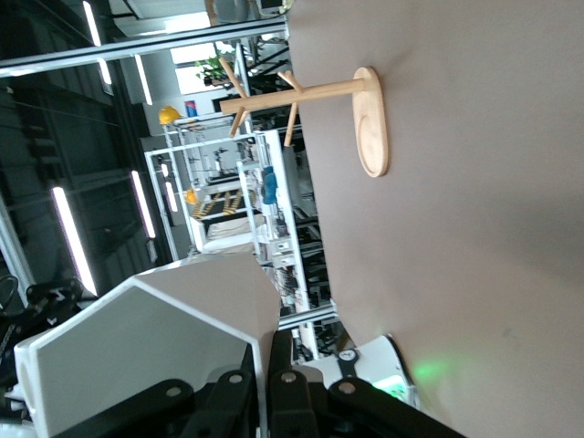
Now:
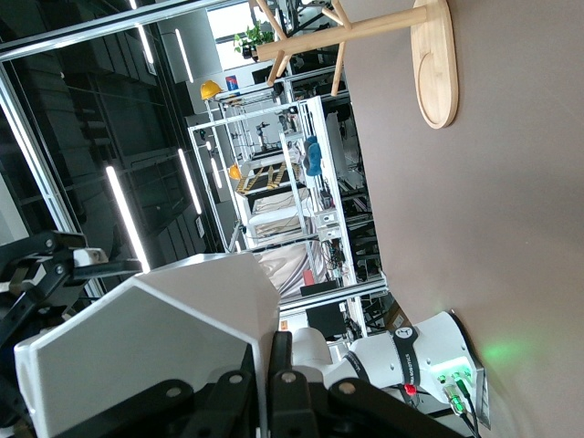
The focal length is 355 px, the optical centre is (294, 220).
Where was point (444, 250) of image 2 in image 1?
[382, 280]
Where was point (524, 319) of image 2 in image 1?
[441, 340]
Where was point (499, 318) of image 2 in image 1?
[424, 340]
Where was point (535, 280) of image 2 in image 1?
[446, 308]
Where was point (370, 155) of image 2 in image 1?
[321, 193]
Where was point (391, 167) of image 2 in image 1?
[338, 204]
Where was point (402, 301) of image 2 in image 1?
[349, 326]
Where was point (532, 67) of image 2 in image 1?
[437, 143]
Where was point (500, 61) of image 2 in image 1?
[416, 133]
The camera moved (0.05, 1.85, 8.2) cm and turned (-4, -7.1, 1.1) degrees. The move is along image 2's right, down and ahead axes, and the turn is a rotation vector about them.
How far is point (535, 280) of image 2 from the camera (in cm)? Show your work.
Match in image 1: (446, 308)
Lens distortion: small
With the camera's turn undone = (446, 308) rotated by (4, 7.1, -1.1) degrees = (500, 283)
Parallax in x = 500 − 535 = -35 px
Pixels from centre = 500 − 294 = 206 px
Depth = (focal length × move right − pixels from centre × move ahead) ÷ parallax = (355 × 0.05 − 206 × 8.2) ÷ (-35) = (17.75 − 1689.2) ÷ (-35) = -1671.45 ÷ (-35) = 47.8 cm
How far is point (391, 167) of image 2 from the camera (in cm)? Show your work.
Match in image 1: (338, 204)
Lens distortion: small
With the camera's turn undone = (338, 204) rotated by (4, 7.1, -1.1) degrees = (383, 177)
Parallax in y = 177 − 167 = 10 px
Pixels from centre = 177 − 220 = -43 px
Depth = (focal length × move down − pixels from centre × move ahead) ÷ parallax = (355 × 1.85 − (-43) × 8.2) ÷ 10 = (656.75 − (-352.6)) ÷ 10 = 1009.35 ÷ 10 = 100.9 cm
